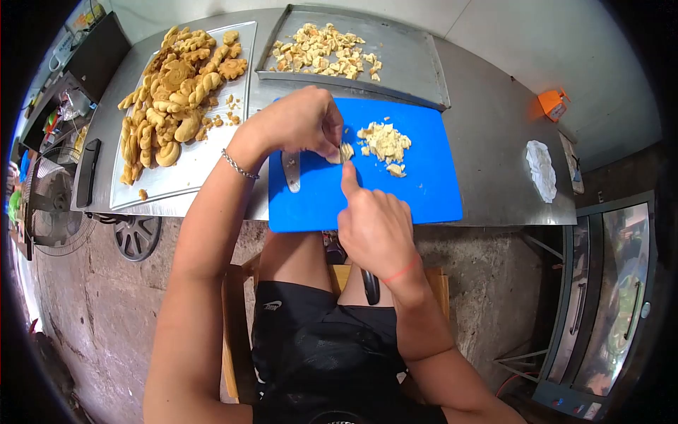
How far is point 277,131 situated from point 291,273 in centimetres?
34.3

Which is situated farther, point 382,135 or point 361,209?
point 382,135

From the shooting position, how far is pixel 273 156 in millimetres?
326

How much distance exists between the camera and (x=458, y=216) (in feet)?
1.190

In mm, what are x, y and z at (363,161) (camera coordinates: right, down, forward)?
(40, -85, 351)

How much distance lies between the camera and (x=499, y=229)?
1335 millimetres

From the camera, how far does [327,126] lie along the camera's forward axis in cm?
30.2

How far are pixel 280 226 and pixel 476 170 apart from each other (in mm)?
413

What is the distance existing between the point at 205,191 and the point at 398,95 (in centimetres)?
38.7

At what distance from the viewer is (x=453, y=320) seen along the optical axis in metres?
1.187

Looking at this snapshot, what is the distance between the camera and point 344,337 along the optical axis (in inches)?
15.15

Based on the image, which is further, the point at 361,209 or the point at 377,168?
the point at 377,168

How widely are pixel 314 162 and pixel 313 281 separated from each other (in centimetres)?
29.0

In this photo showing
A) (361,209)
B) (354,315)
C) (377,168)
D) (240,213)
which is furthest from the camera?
(354,315)

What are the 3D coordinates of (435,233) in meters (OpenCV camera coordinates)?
(0.585, 0.125, 1.233)

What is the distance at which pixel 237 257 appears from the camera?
993 millimetres

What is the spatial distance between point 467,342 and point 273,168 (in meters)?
1.681

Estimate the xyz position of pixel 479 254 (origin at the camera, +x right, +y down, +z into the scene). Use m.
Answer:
(0.990, 0.292, 1.287)

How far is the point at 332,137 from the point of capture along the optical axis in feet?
1.019

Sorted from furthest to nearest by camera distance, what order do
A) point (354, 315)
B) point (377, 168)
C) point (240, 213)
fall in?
1. point (354, 315)
2. point (377, 168)
3. point (240, 213)

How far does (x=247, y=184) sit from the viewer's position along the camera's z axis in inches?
9.92

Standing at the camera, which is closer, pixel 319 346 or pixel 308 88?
pixel 308 88

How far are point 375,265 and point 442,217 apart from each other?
19.7 centimetres
